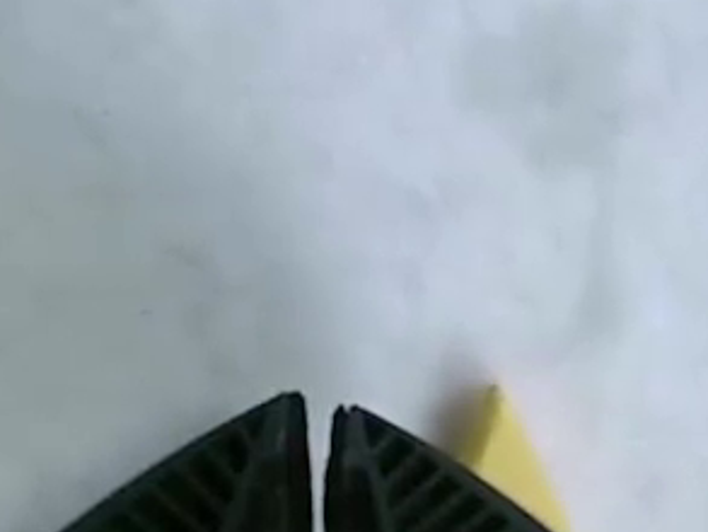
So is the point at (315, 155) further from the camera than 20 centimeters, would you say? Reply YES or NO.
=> NO.
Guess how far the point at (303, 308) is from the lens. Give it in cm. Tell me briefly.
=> About 14.0 centimeters.
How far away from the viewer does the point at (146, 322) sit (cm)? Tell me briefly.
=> 14.0 centimeters or so.
